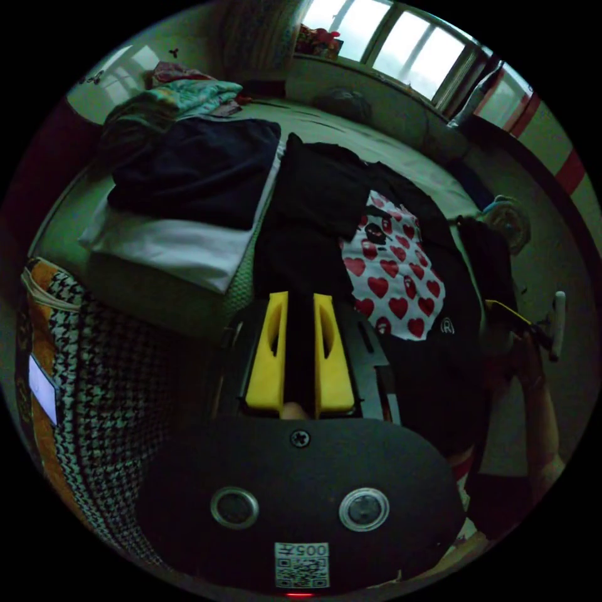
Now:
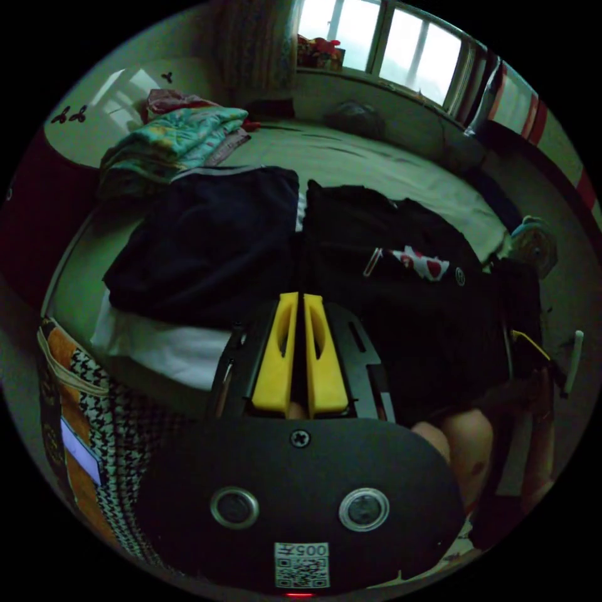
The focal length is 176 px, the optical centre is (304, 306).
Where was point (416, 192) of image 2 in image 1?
[390, 163]
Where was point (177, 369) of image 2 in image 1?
[154, 253]
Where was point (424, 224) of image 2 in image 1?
[392, 182]
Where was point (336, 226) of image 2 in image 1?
[309, 166]
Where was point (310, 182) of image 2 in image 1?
[291, 134]
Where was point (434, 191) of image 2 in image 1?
[408, 166]
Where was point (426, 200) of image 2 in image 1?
[399, 169]
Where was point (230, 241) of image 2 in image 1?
[219, 160]
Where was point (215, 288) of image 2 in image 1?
[202, 188]
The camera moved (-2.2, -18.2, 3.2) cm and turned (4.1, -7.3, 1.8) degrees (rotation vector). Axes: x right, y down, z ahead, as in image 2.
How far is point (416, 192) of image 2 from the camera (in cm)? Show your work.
Match in image 1: (390, 163)
Lens distortion: too large to triangulate
Depth ≈ 64.2 cm
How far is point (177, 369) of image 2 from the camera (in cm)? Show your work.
Match in image 1: (154, 253)
Lens distortion: too large to triangulate
Depth ≈ 25.2 cm
